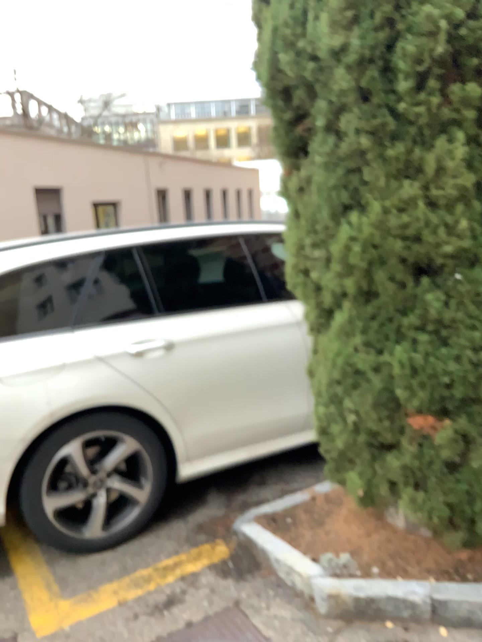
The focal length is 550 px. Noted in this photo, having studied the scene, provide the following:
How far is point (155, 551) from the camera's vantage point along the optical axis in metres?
2.46

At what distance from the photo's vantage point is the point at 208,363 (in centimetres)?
264

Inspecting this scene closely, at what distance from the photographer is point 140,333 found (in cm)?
256

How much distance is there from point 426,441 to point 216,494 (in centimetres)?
145

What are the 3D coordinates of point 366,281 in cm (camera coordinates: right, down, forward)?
(41, -11, 176)

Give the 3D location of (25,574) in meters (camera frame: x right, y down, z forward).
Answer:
(-0.94, 1.14, 2.39)

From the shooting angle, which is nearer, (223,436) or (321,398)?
(321,398)

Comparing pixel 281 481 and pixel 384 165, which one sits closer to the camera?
pixel 384 165

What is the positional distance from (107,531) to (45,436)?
573 mm

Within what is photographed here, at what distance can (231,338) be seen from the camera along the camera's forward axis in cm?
271

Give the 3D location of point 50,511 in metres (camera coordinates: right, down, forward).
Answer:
(-0.84, 0.87, 2.40)

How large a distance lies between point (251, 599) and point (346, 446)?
68 centimetres

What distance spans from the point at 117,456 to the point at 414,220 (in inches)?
66.2

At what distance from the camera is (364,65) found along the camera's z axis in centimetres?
158

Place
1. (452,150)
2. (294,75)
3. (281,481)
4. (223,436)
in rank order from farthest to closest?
(281,481) → (223,436) → (294,75) → (452,150)

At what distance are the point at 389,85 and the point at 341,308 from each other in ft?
2.42

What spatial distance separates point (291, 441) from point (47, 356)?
133 cm

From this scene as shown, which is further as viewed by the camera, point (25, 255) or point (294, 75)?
point (25, 255)

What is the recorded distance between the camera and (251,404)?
9.12 ft

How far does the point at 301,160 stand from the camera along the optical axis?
1914 mm

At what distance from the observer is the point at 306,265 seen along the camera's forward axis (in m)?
2.06

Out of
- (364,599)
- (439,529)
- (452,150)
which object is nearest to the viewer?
(452,150)

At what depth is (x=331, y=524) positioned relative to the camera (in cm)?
241
